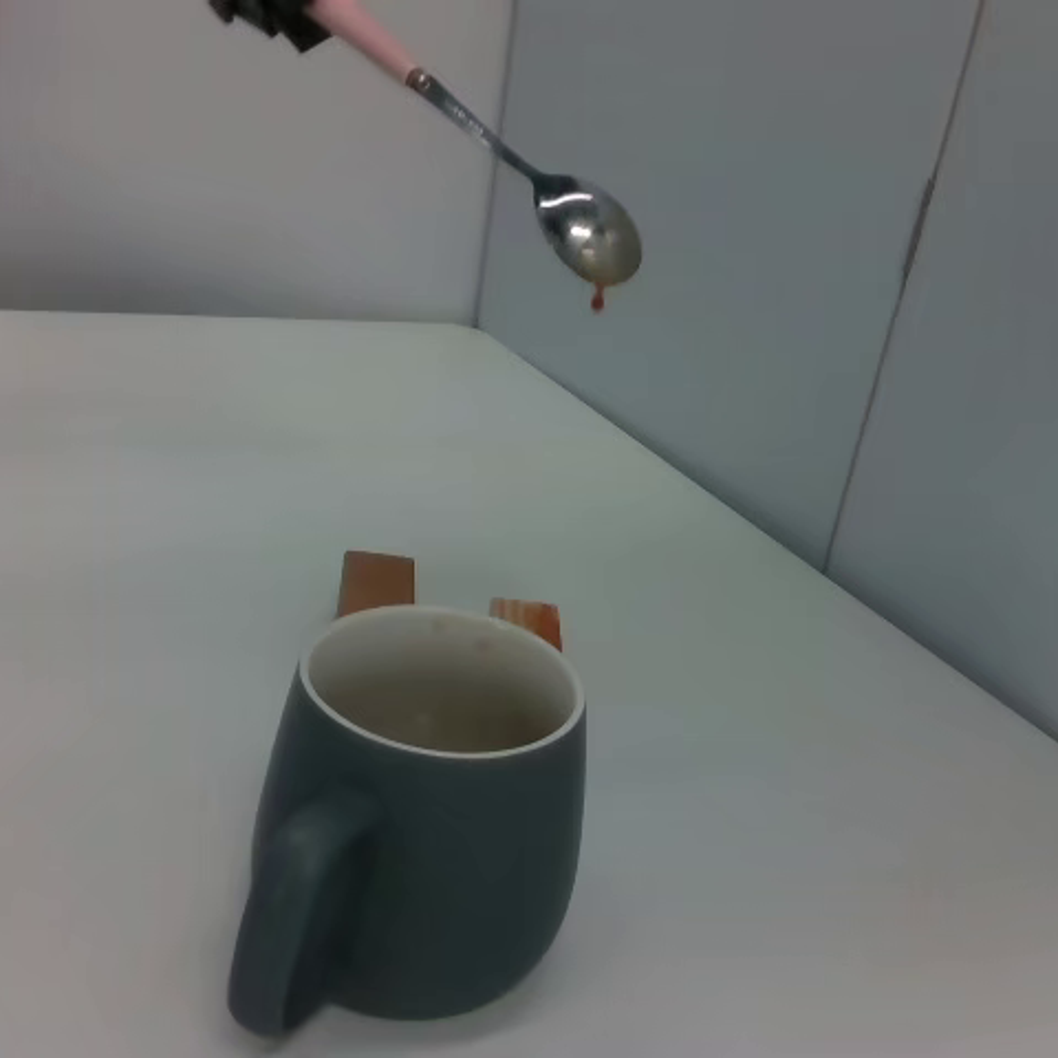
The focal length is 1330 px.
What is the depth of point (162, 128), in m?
0.890
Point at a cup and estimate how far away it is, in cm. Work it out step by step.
Pixel: (430, 849)
Edge pixels: (266, 786), (578, 840)
Size in the image = sqrt((578 - 266)**2 + (840 - 786)**2) = 317 px
Actual size ~ 8.7 cm
Distance = focal length * actual size / size in the image = 1330 * 8.7 / 317 = 36.5 cm
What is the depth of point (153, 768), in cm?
44.9
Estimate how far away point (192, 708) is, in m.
0.485
